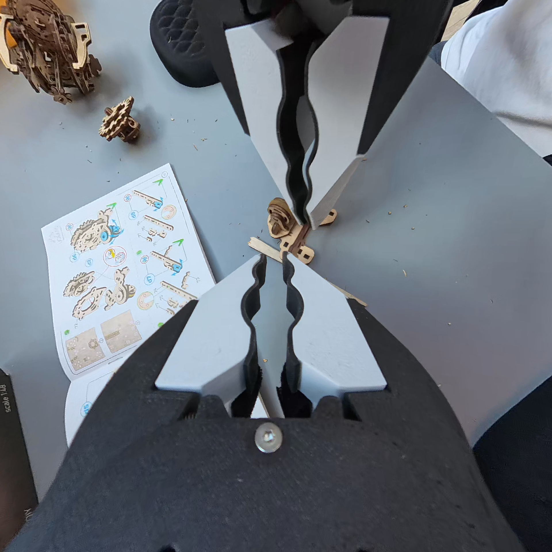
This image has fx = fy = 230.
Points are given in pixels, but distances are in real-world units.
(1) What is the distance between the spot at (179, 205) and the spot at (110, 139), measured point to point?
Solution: Best guess: 8.9 centimetres.
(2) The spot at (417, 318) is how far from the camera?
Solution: Its depth is about 16.6 centimetres.
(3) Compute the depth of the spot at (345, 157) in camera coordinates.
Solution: The depth is 10.4 centimetres.
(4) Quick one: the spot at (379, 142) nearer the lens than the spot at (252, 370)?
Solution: no
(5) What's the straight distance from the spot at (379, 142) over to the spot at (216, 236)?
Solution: 16.3 centimetres or so.
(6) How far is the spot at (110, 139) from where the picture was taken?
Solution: Estimated at 21.4 centimetres.
